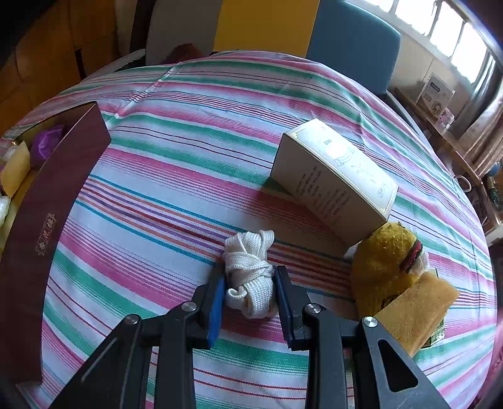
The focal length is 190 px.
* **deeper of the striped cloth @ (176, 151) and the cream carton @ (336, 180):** the striped cloth
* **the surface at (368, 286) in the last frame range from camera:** 0.11 meters
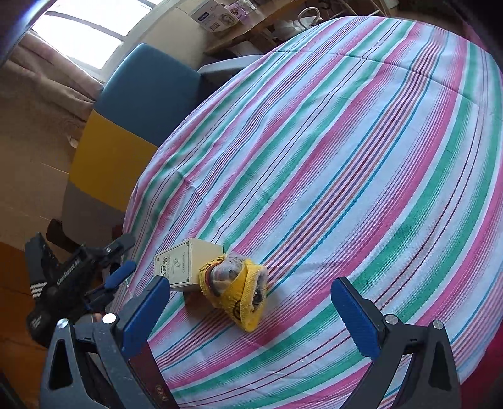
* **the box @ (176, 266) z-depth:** 0.21 meters
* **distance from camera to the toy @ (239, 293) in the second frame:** 0.16 meters
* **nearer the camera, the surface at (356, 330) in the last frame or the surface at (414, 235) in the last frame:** the surface at (356, 330) in the last frame
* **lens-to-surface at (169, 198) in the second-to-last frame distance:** 0.14 meters
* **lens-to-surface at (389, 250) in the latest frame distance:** 0.12 meters
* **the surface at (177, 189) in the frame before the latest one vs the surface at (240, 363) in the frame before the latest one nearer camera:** the surface at (240, 363) in the frame before the latest one
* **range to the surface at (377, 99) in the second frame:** 0.15 meters
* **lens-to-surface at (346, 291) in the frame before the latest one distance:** 0.13 meters
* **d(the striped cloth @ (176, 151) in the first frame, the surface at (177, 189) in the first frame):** 0.05 meters
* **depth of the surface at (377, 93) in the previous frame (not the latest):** 0.54 meters
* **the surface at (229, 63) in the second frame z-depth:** 0.46 meters
